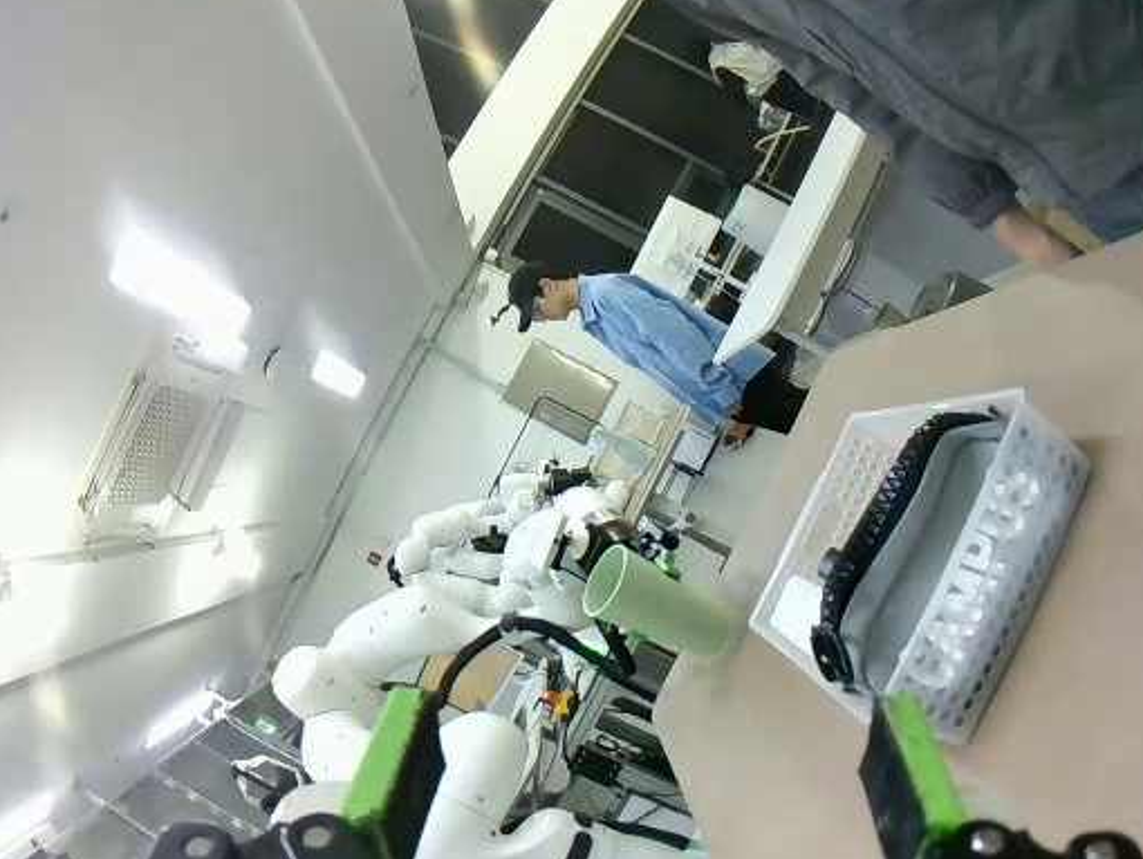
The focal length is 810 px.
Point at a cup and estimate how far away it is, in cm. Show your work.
Position in the image: (630, 595)
Edges: (643, 635), (671, 579)
Span in pixels = √((671 - 643)² + (635 - 579)²) = 63 px
Real span ≈ 7.2 cm
Distance = focal length · real span / span in pixels = 810 · 7.2 / 63 = 92.6 cm
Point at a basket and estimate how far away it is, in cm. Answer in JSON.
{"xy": [969, 629], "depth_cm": 43.0}
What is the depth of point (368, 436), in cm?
504.9
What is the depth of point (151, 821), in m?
3.393
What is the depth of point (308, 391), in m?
3.948
